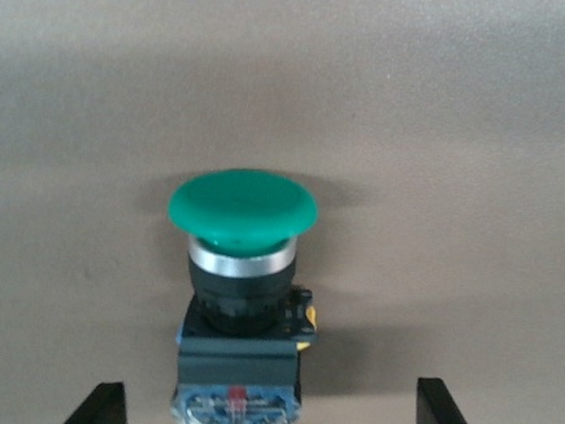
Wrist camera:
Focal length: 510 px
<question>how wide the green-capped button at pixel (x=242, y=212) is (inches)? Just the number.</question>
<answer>1.5</answer>
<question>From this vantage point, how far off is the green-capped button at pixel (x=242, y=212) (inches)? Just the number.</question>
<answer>5.1</answer>
